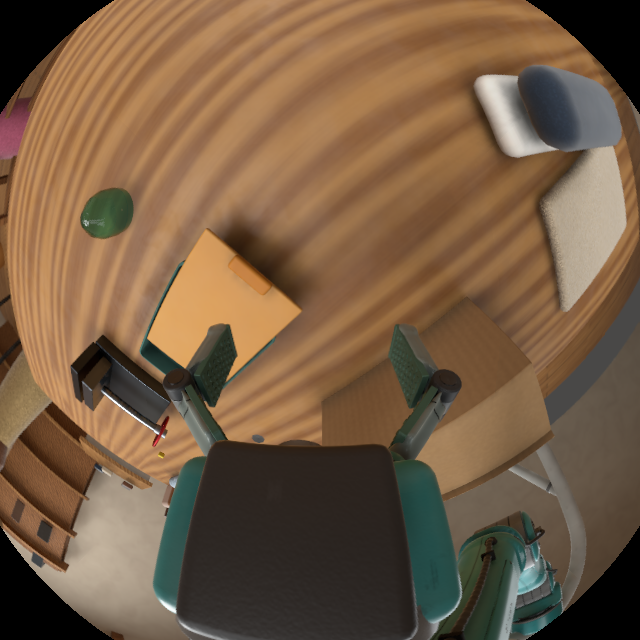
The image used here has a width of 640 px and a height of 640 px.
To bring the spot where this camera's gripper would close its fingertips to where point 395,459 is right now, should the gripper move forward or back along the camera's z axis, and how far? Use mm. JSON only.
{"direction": "back", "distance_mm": 76}

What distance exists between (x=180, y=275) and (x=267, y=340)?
11.1cm

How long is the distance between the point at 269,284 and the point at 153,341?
0.183 m

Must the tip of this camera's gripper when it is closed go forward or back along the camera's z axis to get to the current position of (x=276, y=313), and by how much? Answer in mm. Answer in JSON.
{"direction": "forward", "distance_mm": 79}

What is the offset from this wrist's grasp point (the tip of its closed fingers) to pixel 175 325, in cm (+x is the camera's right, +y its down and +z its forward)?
(-15.8, -0.6, 8.7)

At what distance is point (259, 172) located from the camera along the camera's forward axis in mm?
181

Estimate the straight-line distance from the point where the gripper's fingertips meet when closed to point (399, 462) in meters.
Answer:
0.093

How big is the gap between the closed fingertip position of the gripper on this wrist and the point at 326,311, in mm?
126

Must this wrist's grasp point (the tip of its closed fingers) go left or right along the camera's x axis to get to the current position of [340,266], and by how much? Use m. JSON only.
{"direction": "right", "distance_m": 0.026}

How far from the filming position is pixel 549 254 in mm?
207

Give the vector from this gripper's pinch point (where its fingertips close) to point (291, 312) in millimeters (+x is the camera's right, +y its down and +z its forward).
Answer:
(-22, -19, 79)

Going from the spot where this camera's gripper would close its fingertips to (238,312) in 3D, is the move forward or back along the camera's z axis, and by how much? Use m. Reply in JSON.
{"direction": "forward", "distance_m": 0.079}

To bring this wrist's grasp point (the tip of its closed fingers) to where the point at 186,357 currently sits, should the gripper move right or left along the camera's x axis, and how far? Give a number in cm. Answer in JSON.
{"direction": "left", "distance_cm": 15.9}

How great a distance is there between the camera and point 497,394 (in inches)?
5.99

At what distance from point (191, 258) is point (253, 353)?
0.119 metres

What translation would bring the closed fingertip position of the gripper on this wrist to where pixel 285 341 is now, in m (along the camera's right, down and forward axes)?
(-0.038, 0.015, 0.146)

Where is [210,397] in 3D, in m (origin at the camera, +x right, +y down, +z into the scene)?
(-0.054, 0.038, 0.100)

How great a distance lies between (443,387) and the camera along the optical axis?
85mm

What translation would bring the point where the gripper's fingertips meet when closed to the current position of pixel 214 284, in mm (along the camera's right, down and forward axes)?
(-95, -45, 63)

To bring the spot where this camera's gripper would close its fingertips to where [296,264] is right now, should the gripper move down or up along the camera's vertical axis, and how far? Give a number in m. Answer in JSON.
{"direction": "up", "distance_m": 0.069}
